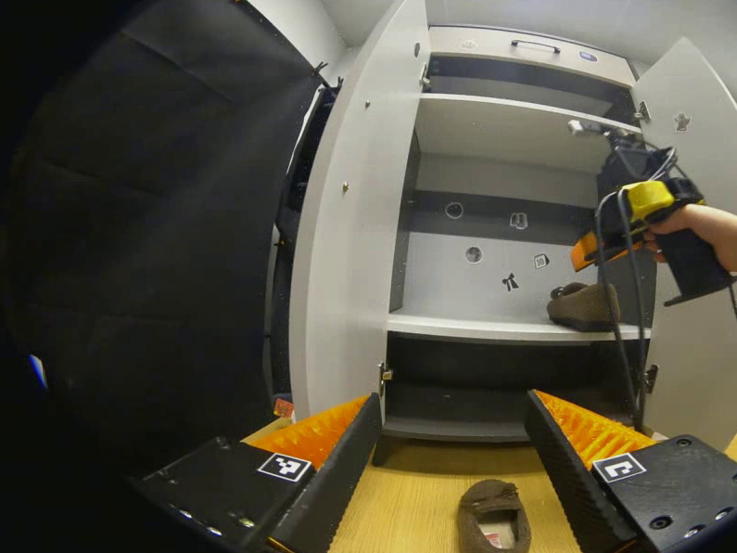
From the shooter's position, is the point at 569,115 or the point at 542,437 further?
the point at 569,115

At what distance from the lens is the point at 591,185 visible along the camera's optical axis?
526 millimetres

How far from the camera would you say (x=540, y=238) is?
0.570m

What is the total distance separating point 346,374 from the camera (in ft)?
0.874

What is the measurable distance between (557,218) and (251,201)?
792mm

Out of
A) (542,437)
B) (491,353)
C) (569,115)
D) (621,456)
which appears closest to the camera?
(621,456)

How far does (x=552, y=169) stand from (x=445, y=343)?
0.532 meters

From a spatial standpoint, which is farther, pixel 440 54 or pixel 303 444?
pixel 440 54

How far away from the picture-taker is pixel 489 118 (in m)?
0.429

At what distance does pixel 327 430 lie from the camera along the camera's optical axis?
0.117m

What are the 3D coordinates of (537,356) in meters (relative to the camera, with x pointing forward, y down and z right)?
(0.545, 0.206, 0.353)

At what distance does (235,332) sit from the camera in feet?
2.463

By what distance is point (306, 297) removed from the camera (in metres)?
0.191

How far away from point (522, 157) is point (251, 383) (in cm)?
99.9

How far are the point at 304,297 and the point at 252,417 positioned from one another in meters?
0.827

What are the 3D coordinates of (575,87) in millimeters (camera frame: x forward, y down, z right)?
(370, -442, 376)

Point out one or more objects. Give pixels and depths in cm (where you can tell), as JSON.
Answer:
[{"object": "tall white shoe cabinet", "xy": [345, 234], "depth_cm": 24.1}, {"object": "pale wooden floor", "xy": [410, 503]}, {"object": "brown fuzzy slipper-style shoe", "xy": [583, 305]}]

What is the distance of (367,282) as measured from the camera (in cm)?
32.3
